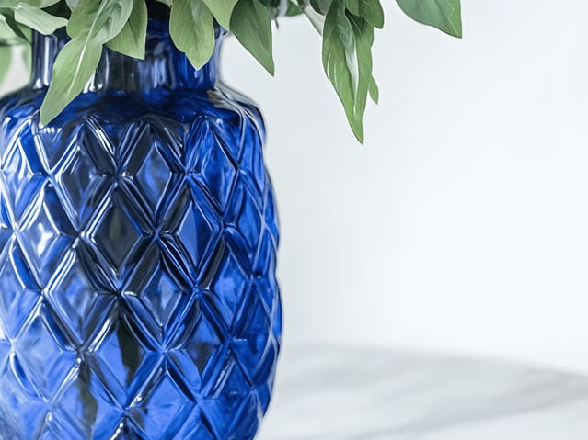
What's the range from the camera to the blue glass vase at x=126, y=282? (Unit: metres) Round it.

Estimated at 1.07 metres.

What's the camera's distance to the vase neck? (Unit: metres) Round it.

That's 1.11 metres.

From this vantage point, how far off is pixel x=197, y=377? (Unit: metres) Round it.

That's 1.08 metres.

More than 2.7 metres between the camera and pixel x=200, y=84? Reply YES or NO.

NO

If you measured straight from the vase neck at x=127, y=68 to the blue glass vase at x=126, y=282 with a ruler, what would you get? (Unit: metres) Round it.

roughly 0.11 metres

How much distance separates the camera from pixel x=178, y=85? (Unit: metres) Round it.

About 1.12 metres from the camera.

